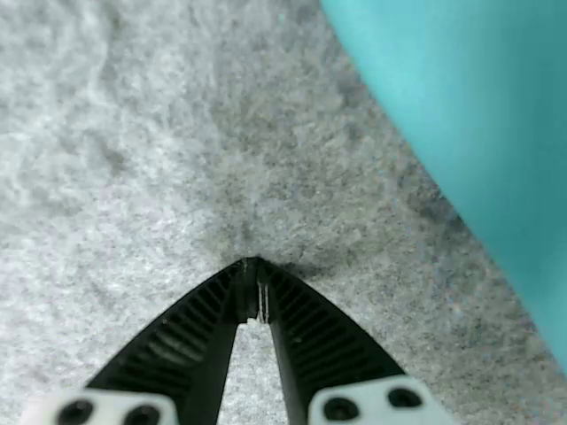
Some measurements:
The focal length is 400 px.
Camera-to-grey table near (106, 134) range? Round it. It's about 11 centimetres away.
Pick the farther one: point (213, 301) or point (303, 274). Point (303, 274), by depth.
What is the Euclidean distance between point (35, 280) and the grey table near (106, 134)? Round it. Approximately 7 centimetres.
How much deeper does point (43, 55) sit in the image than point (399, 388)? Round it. Point (43, 55) is 3 centimetres farther back.
